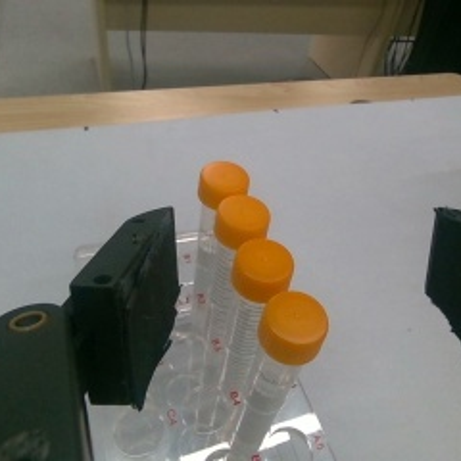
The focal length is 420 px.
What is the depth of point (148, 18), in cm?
138.3
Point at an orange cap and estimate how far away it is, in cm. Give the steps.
Pixel: (292, 323)
Opposite edges: (276, 360), (309, 295)
Span in pixels = √((309 - 276)² + (360 - 295)²) = 73 px
Actual span ≈ 2.2 cm
Depth = focal length × actual span / span in pixels = 420 × 2.2 / 73 = 12.7 cm
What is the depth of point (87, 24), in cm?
225.3
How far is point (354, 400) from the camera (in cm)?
23.7
